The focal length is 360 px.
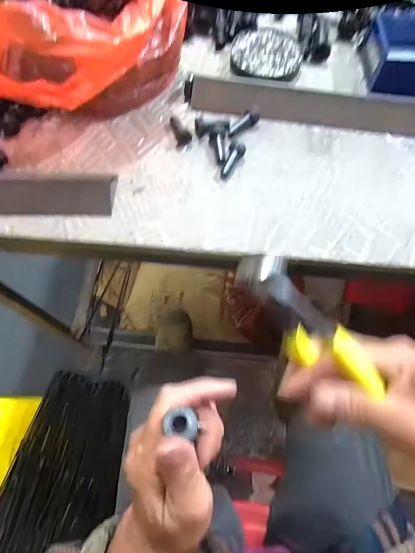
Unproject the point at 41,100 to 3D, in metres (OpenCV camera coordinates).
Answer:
(-0.151, -0.161, 0.325)

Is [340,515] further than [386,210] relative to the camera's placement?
Yes

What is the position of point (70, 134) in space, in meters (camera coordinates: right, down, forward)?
(-0.151, -0.157, 0.393)

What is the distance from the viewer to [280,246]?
1.112 feet

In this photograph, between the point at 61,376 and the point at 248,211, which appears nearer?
the point at 248,211

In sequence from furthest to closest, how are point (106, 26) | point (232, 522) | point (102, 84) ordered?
point (232, 522) > point (102, 84) > point (106, 26)

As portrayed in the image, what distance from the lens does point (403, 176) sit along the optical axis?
0.38 m

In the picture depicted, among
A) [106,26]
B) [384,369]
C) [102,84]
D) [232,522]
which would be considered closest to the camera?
[384,369]

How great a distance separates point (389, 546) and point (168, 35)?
2.004 feet

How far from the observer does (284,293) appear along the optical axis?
7.77 inches

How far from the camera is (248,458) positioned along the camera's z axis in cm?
98.7

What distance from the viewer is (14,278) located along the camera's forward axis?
38.41 inches

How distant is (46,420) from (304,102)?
3.330ft

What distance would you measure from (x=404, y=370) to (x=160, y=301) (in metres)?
0.85

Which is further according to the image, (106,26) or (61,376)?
(61,376)

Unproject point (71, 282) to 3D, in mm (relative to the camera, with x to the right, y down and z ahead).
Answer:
(-412, 18, 1082)

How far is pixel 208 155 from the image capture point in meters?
0.38

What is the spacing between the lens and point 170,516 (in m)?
0.20

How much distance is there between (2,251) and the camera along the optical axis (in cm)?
93.4

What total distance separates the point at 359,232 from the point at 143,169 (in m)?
0.23

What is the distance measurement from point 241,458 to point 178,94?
3.038ft

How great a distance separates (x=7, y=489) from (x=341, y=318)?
1061 millimetres

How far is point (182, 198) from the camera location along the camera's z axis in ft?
1.18
